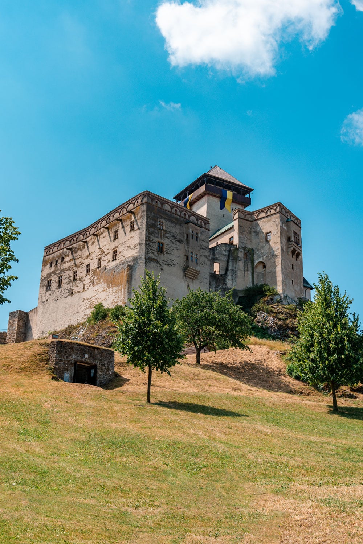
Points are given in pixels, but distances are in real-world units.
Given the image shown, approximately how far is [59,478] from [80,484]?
2.29 feet

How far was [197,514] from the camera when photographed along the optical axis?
41.2 ft

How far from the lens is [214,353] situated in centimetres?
4203

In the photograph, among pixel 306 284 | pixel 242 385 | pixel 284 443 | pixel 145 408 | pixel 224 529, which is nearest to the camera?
pixel 224 529

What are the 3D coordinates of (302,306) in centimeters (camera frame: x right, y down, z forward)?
(1416, 401, 5784)

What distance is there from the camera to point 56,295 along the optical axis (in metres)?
58.8

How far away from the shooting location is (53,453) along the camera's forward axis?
53.6 feet

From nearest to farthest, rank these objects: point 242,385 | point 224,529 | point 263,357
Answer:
1. point 224,529
2. point 242,385
3. point 263,357

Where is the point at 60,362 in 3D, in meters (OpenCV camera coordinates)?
(-7.28, 5.44, 29.81)

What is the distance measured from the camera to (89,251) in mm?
57438

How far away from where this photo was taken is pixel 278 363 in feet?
132

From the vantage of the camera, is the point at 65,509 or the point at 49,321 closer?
the point at 65,509

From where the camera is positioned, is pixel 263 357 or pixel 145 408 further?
pixel 263 357

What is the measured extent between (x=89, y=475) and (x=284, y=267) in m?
47.1

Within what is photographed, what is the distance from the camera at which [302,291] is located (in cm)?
6091

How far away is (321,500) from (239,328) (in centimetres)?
2660

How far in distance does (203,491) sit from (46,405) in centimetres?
1050

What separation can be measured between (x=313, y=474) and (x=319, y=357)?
14.7m

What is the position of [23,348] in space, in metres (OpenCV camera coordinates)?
(-10.19, 4.93, 31.88)

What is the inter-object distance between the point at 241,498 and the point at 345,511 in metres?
2.91

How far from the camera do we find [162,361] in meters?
27.2

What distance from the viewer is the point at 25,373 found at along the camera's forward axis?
93.0ft
